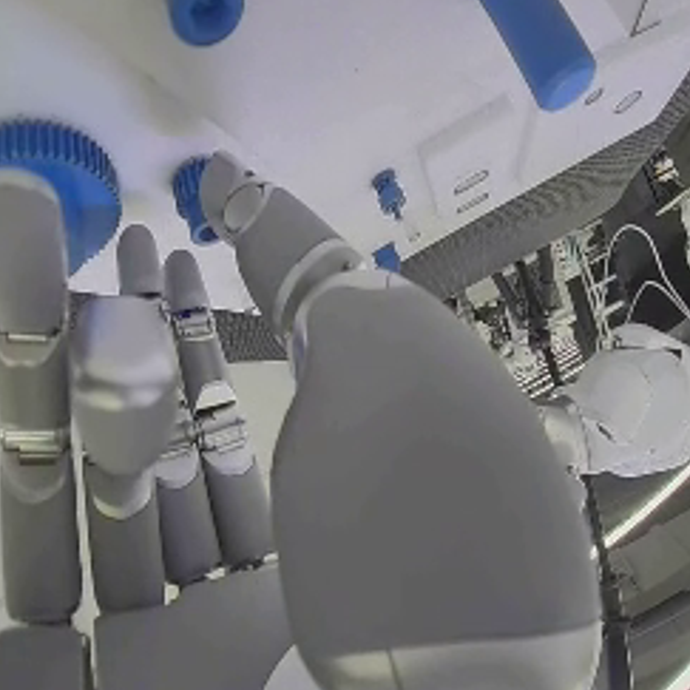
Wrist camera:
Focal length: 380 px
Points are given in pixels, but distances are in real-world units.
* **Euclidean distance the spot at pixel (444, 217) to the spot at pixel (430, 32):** 18 cm
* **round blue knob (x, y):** (86, 197)
